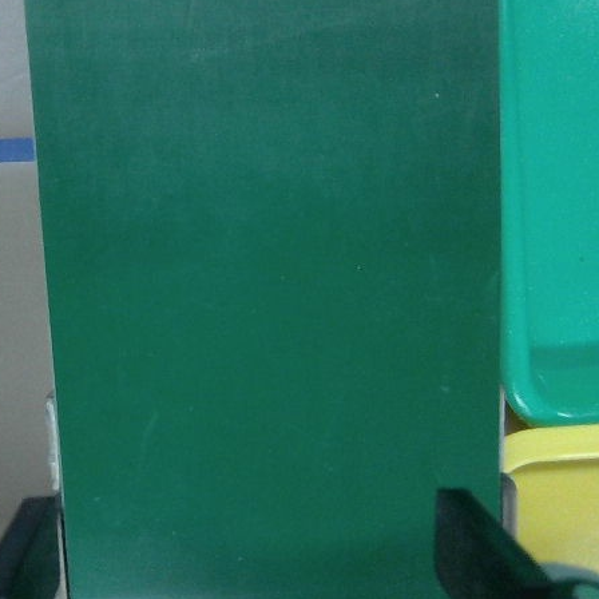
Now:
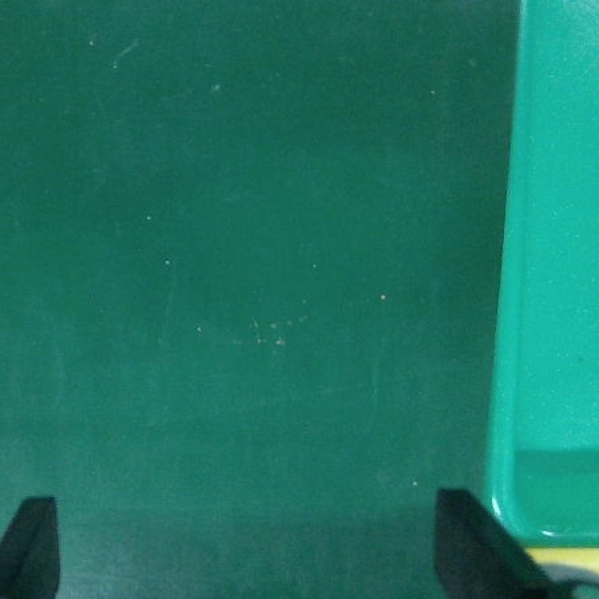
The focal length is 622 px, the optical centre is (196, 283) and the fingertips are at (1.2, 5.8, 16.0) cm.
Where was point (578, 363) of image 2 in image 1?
[581, 263]
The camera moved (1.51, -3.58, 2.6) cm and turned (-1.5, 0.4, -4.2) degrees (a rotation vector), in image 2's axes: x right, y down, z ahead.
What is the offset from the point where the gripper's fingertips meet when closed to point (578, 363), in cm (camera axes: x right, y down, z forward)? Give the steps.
Same point in image 1: (581, 263)
Lens distortion: small
With the camera's turn undone = (581, 263) rotated by (1.5, -0.4, 4.2) degrees = (576, 275)
Shift in y = 275 - 363 = -88 px
Pixels from centre = 275 - 283 = -8 px
Depth = (focal length × move down - pixels from centre × move ahead) / shift = (622 × (-3.58) - (-8) × 2.6) / (-88) = (-2226.76 - (-20.8)) / (-88) = -2205.96 / (-88) = 25.1 cm
Right of the camera = (x - centre x) × depth / focal length = (578 - 196) × 25.1 / 622 = 15.4 cm
Down from the camera = (y - centre y) × depth / focal length = (363 - 283) × 25.1 / 622 = 3.2 cm
Offset = (right, down, depth) - fingertips = (15.4, 3.2, 25.1) - (1.2, 5.8, 16.0) = (14.2, -2.6, 9.1) cm
Is that point where the fingertips would close? no
